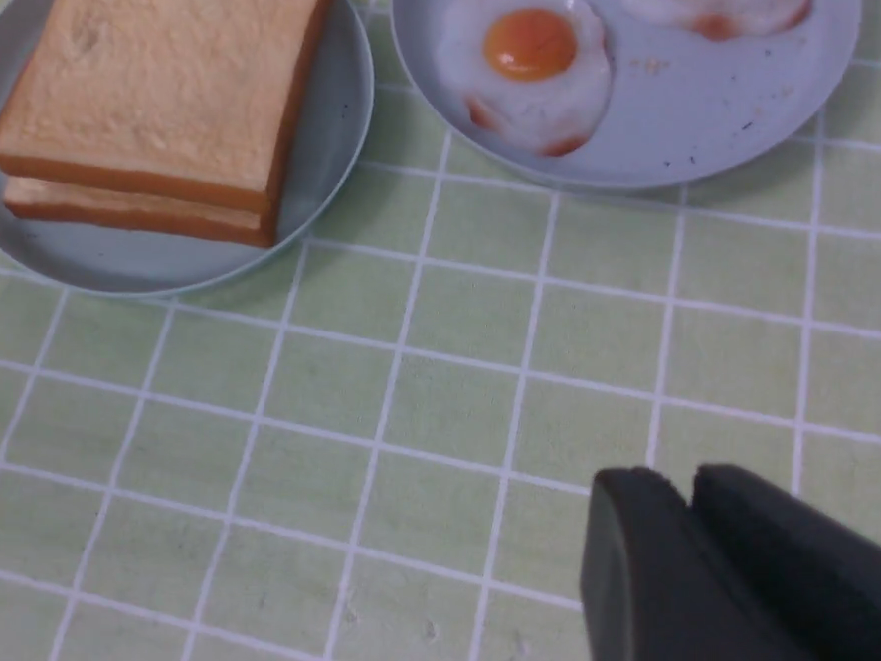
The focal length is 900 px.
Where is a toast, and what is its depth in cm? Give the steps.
Position in the image: (152, 107)
Edge pixels: (36, 48), (303, 88)
Apparent size = √((303 − 36)² + (88 − 48)²) = 270 px
Real size ≈ 11.3 cm
Distance from the camera = focal length × real size ÷ apparent size = 900 × 11.3 ÷ 270 = 37.7 cm
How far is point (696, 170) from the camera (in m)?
0.35
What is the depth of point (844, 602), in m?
0.08
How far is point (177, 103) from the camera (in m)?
0.35
